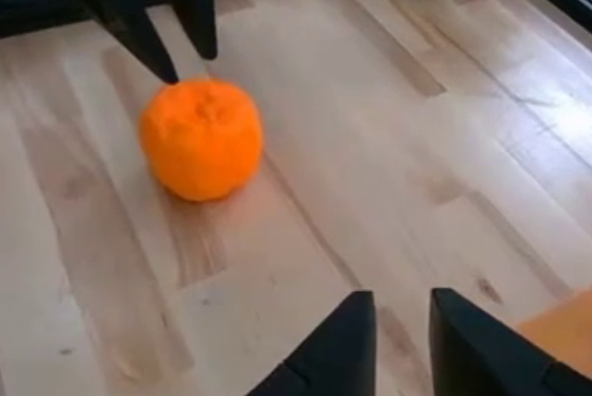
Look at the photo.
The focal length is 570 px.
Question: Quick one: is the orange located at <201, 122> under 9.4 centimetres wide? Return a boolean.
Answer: true

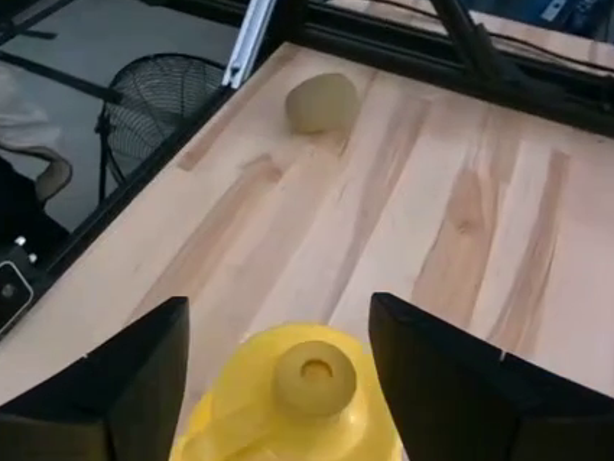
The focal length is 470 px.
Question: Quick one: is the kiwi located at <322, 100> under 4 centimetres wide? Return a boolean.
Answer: false

